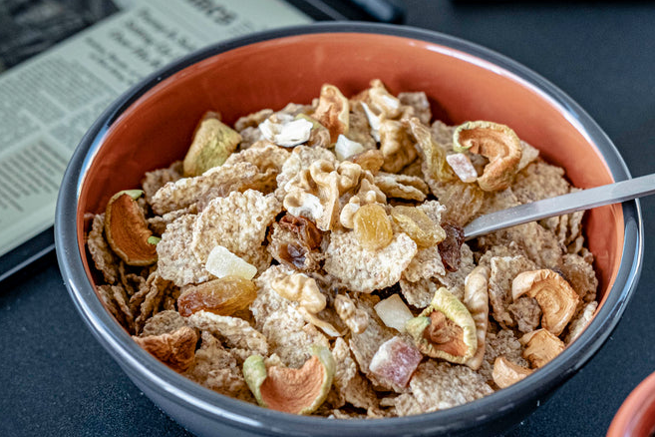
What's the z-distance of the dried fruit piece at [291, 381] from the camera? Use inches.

13.0

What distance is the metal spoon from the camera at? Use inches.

13.9

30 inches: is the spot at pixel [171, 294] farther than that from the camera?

no

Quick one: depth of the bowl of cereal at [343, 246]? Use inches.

13.9

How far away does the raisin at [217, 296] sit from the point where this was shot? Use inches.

13.7

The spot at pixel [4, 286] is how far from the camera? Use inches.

15.6

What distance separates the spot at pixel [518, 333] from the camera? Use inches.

14.0

